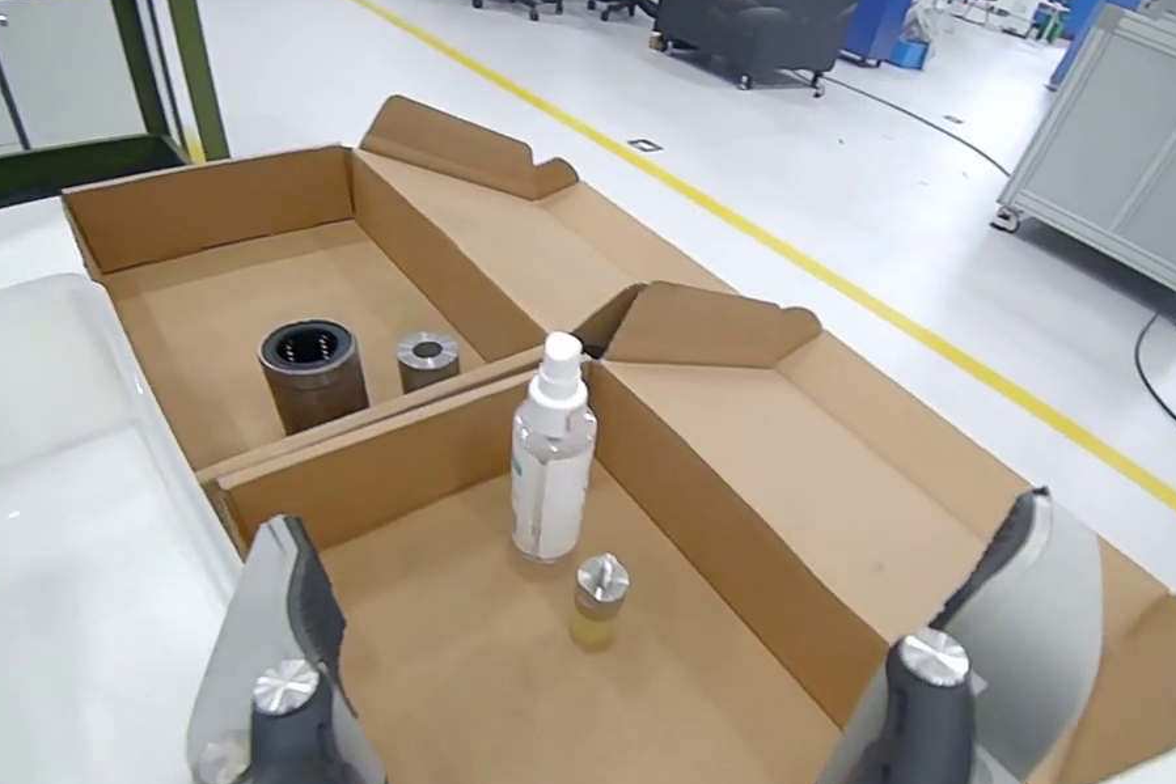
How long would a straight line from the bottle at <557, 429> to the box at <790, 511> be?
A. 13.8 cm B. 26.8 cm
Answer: A
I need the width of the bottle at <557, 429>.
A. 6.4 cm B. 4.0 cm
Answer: B
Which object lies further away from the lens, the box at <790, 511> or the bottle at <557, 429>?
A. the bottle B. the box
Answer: B
